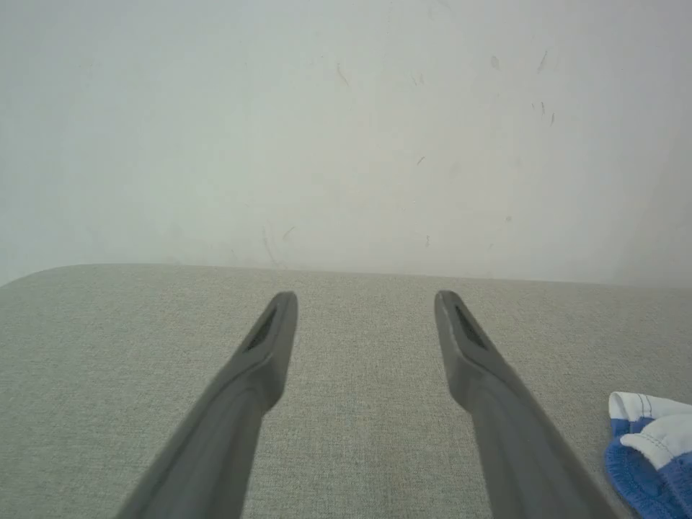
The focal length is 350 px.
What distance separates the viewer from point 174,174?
0.559 m

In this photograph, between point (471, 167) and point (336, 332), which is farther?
point (471, 167)

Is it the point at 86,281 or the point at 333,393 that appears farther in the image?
the point at 86,281

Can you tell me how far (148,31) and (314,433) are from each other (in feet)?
1.741

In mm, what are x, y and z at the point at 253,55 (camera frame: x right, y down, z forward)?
(-119, -266, 478)

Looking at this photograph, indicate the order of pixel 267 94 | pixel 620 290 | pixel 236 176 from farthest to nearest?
1. pixel 236 176
2. pixel 267 94
3. pixel 620 290

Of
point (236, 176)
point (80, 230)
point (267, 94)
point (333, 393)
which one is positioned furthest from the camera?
point (80, 230)

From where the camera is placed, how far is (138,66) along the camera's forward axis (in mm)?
496

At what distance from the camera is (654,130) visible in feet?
1.536

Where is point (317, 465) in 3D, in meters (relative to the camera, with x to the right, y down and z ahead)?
(-0.017, 0.123, 0.205)

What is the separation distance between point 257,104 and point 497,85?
328mm

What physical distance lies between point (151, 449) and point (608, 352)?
368mm

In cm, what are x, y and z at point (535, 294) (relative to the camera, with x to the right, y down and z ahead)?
(22.5, 4.2, 39.9)

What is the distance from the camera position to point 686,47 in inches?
16.54

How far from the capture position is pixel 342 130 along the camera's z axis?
51.0 cm

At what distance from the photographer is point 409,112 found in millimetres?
491

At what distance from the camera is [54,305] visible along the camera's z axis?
1.235ft

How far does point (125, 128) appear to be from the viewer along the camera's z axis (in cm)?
53.4

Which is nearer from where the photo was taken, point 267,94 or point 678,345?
point 678,345

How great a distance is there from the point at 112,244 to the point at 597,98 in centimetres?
78.2

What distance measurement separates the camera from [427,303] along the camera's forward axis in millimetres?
370

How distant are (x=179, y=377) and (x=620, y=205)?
2.093 ft

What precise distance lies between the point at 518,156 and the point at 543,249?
0.544 ft
